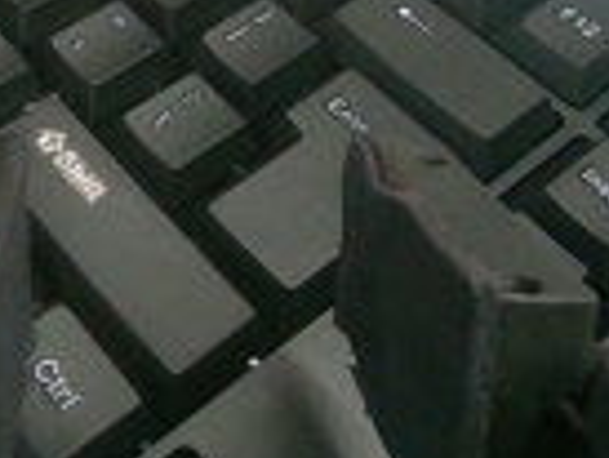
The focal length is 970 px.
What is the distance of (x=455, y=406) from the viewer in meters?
0.079

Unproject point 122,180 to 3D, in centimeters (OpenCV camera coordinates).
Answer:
(-2.6, -0.7, 13.4)

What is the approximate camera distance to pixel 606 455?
7.2 cm

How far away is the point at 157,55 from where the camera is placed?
0.146 metres

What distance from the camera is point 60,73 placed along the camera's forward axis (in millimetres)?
143

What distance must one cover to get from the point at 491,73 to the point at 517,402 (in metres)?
0.084

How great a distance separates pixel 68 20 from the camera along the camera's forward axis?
0.151 m

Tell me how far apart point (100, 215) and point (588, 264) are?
66 mm

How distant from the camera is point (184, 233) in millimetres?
136

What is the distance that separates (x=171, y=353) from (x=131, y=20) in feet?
0.183

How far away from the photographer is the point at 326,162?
5.48 inches

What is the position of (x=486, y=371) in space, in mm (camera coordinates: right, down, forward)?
(13, 10, 76)

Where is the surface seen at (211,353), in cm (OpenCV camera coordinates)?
(-1.2, 1.6, 12.4)

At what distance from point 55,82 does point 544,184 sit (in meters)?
0.072

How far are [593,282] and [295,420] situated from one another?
0.045 metres

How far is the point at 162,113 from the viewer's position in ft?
0.458

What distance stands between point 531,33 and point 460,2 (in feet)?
0.041

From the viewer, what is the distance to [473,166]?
5.78 inches
